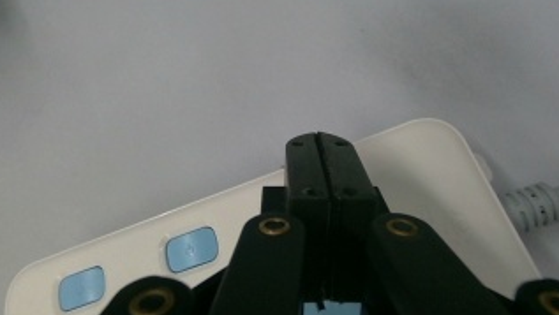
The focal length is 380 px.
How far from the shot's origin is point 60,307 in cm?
13.2

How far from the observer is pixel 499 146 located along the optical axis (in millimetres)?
138

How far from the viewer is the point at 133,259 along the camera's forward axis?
0.131 metres

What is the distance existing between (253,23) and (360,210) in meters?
0.139

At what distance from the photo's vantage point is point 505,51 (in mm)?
148

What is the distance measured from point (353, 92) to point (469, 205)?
69 mm

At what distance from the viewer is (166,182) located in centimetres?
17.1

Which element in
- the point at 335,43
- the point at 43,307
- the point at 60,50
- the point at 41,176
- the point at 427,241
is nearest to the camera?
the point at 427,241

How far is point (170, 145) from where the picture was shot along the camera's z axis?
0.177 metres

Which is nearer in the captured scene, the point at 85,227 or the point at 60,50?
the point at 85,227

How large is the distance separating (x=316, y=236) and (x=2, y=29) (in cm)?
27.1

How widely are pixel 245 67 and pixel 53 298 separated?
0.120 m

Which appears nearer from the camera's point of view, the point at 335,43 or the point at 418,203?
the point at 418,203

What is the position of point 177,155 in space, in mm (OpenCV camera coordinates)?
(-46, -1, 174)

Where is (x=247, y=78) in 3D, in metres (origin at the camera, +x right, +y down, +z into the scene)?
(-0.015, -0.037, 0.177)

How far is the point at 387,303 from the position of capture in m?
0.062

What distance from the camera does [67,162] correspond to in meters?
0.190

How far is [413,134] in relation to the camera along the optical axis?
119 millimetres

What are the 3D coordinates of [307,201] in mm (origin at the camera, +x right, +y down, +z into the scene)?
(5, 8, 75)

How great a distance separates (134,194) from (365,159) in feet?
0.352

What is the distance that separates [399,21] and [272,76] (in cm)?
6.1

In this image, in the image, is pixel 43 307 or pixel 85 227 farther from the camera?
pixel 85 227

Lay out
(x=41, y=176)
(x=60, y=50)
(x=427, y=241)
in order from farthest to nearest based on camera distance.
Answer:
(x=60, y=50) > (x=41, y=176) > (x=427, y=241)
